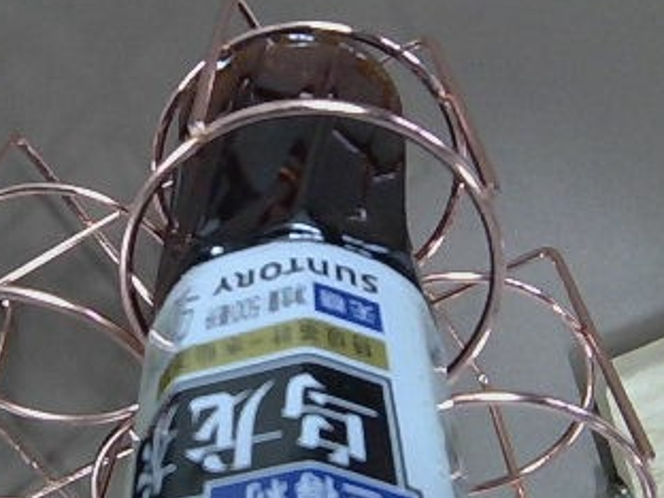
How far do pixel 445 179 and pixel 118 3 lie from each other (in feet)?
0.454

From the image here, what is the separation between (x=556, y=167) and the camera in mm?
388

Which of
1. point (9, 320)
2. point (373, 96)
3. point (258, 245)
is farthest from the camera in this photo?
point (9, 320)

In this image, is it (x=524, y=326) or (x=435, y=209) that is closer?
(x=435, y=209)

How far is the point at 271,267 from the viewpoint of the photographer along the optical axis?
0.198m

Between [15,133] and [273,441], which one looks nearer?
[273,441]

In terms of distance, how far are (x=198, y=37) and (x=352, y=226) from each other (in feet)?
0.508

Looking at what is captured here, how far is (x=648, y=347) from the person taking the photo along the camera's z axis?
420mm

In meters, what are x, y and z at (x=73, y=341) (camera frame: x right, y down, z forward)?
(-0.100, 0.036, 0.373)

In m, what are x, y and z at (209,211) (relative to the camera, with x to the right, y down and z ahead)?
(-0.028, -0.009, 0.223)

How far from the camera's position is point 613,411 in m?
0.420

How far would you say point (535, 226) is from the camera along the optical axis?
1.300 ft

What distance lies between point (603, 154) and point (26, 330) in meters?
0.231

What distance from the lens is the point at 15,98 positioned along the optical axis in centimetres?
33.5

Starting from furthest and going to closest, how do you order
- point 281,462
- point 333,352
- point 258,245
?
1. point 258,245
2. point 333,352
3. point 281,462

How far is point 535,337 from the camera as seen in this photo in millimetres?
414

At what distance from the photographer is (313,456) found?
0.162 m

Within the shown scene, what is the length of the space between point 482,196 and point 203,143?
0.074 m

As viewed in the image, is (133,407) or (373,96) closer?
(373,96)

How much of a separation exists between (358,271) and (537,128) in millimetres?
201

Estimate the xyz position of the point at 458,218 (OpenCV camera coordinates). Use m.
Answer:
(0.048, -0.012, 0.388)

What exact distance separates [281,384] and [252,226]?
0.156 ft

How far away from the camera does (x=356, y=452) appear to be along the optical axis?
6.48 inches
